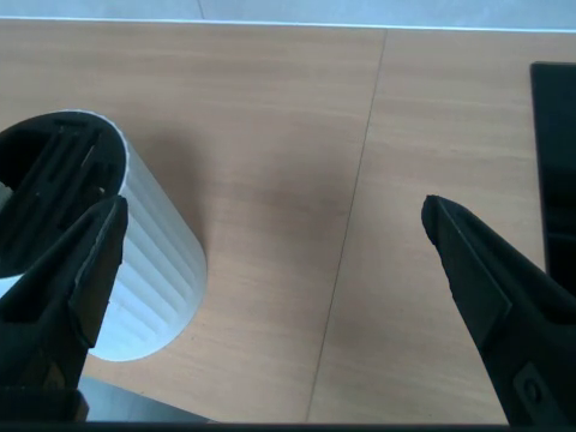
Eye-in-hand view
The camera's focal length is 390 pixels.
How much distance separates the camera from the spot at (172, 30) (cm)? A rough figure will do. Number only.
68
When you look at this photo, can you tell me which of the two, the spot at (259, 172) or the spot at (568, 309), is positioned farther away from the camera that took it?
spot at (259, 172)
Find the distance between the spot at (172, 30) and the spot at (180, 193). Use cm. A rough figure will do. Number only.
37
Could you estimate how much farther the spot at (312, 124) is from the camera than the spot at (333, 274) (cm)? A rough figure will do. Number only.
11
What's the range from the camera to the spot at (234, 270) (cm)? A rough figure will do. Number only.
42
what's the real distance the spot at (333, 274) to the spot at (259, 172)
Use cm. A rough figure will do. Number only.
16
